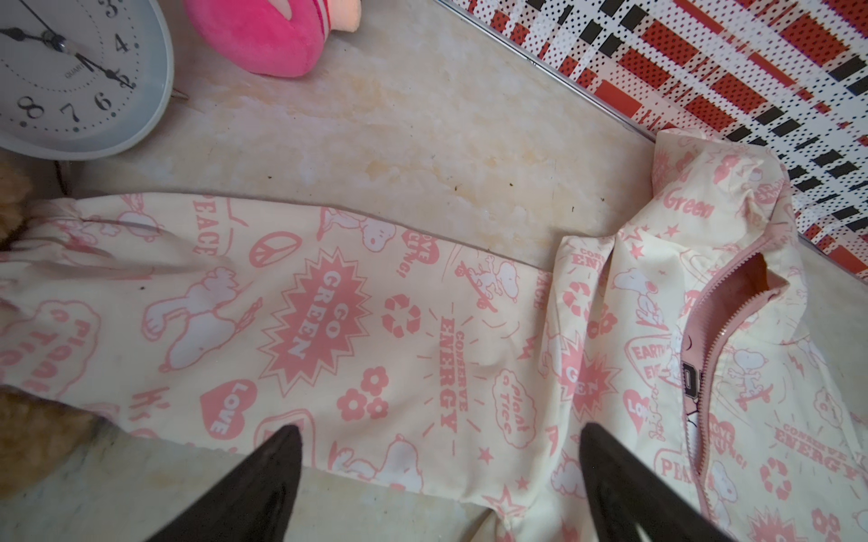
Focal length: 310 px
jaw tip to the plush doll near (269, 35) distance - 255 millimetres
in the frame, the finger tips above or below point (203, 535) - above
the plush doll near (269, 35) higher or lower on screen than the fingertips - higher
